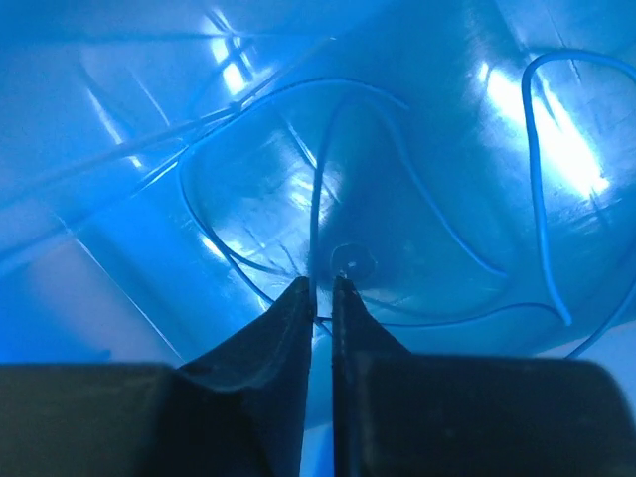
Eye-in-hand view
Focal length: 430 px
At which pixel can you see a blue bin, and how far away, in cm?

(37, 257), 17.4 centimetres

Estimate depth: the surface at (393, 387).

3.1 centimetres

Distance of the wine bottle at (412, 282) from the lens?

I don't see the wine bottle anywhere in the frame.

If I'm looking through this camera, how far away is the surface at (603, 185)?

12.0 centimetres

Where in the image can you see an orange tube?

No orange tube in view, so I can't say.

